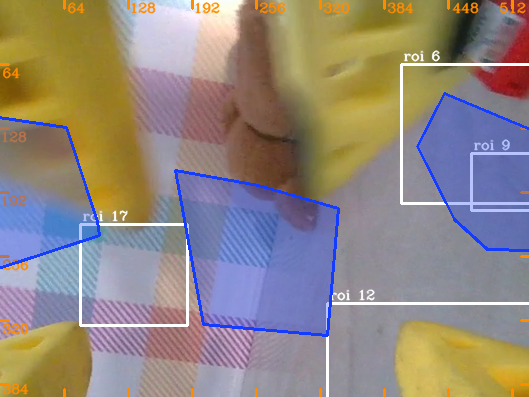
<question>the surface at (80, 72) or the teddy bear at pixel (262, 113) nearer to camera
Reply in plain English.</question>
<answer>Measured from the camera, the closer of the surface at (80, 72) and the teddy bear at pixel (262, 113) is the surface at (80, 72).</answer>
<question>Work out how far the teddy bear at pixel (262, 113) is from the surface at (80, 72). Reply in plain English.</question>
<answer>The Euclidean distance from the teddy bear at pixel (262, 113) to the surface at (80, 72) measures 401 mm.</answer>
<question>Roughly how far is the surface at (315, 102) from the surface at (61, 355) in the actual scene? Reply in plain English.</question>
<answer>Measured point to point, the surface at (315, 102) and the surface at (61, 355) are 64 mm apart.</answer>
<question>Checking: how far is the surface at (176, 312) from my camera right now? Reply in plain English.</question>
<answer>The camera sees the surface at (176, 312) at a depth of 677 mm.</answer>
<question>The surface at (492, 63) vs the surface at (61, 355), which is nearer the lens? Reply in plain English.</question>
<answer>Of the two, the surface at (492, 63) and the surface at (61, 355), the one nearest the camera is the surface at (61, 355).</answer>
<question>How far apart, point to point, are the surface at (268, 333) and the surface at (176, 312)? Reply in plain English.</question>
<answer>The 3D distance between the surface at (268, 333) and the surface at (176, 312) comes to 158 mm.</answer>
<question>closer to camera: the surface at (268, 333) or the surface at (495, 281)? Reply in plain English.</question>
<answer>Of the surface at (495, 281) and the surface at (268, 333), the one nearer the lens is the surface at (495, 281).</answer>
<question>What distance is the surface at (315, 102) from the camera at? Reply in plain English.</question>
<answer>The camera sees the surface at (315, 102) at a depth of 66 mm.</answer>
